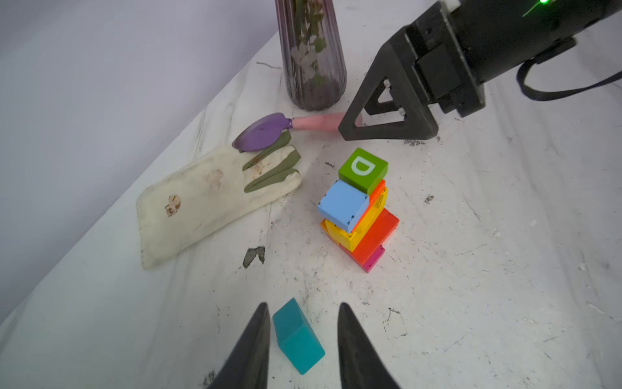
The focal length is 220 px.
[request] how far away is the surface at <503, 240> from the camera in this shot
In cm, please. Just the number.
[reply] 22.5
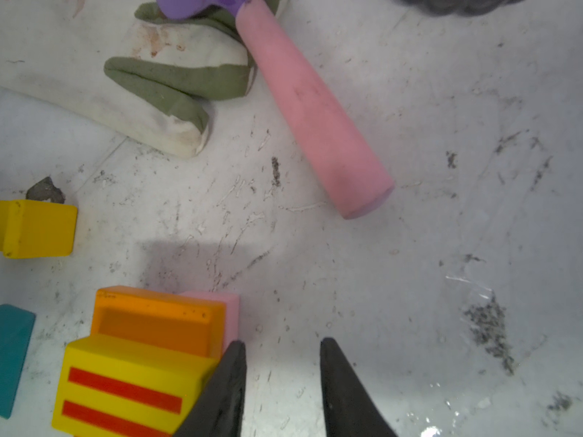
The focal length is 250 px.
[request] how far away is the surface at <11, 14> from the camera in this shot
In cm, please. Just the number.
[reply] 16.1
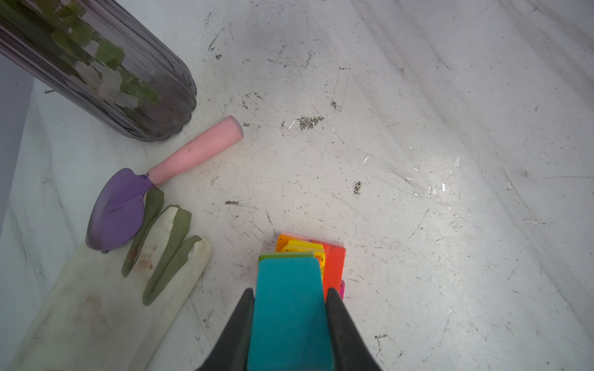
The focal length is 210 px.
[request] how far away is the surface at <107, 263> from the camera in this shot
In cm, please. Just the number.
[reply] 22.3
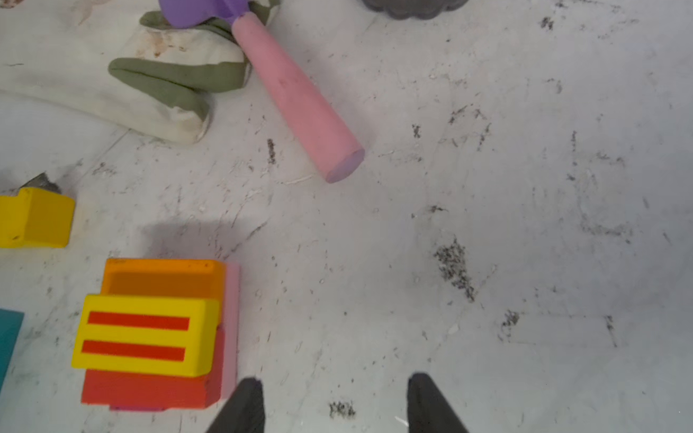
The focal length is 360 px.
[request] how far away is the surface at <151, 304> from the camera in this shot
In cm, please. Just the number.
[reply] 15.2
